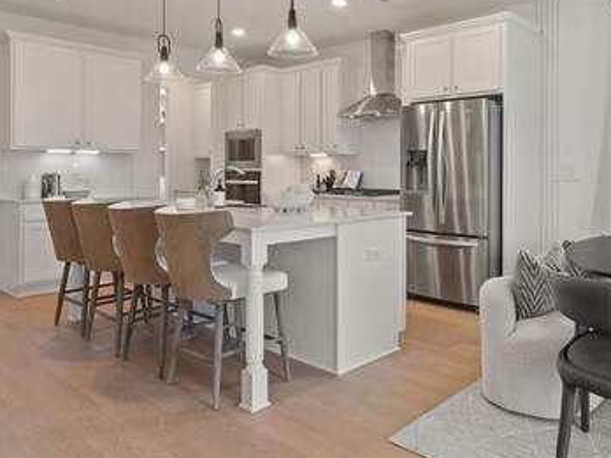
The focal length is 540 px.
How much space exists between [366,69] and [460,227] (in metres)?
2.49

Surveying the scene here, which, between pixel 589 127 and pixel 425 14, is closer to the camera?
pixel 589 127

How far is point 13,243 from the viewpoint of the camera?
5.55 metres

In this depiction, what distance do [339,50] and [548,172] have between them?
3069 millimetres

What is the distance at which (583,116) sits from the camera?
13.6ft

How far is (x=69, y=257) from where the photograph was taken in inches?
167

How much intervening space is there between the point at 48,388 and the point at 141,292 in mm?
919

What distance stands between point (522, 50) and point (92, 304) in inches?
152

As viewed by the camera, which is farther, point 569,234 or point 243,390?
point 569,234

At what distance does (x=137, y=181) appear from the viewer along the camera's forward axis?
258 inches

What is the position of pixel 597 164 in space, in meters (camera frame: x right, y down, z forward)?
(2.40, -0.53, 4.05)

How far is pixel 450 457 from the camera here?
2187 mm

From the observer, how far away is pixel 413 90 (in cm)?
477

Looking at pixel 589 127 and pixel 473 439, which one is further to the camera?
pixel 589 127

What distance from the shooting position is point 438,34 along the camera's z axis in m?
4.51

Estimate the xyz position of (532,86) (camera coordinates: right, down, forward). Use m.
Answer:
(2.00, -1.25, 4.37)

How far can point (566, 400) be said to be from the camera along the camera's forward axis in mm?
1861

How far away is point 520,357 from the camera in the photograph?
2428 millimetres

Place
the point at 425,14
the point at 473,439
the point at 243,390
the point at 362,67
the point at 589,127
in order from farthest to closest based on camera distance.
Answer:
the point at 362,67 > the point at 425,14 > the point at 589,127 > the point at 243,390 > the point at 473,439

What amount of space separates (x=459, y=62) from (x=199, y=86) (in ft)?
13.3

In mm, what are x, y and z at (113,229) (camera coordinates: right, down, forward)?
(-1082, -18, 3344)

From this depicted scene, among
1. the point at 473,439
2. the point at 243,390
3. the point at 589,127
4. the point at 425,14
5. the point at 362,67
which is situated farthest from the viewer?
the point at 362,67

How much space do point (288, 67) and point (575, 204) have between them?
12.6ft
